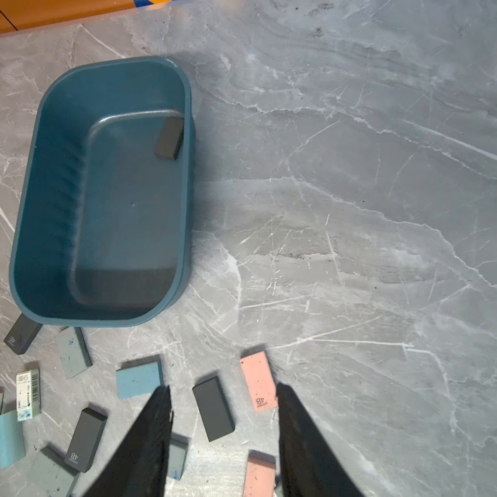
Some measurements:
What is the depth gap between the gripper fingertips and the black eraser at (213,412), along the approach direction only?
3.9 inches
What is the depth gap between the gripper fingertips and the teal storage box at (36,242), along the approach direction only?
7.3 inches
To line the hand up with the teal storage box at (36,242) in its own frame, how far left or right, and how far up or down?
Left 7.5 inches, then down 1.4 inches
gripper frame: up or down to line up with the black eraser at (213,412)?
Down
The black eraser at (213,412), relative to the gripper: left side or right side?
Left
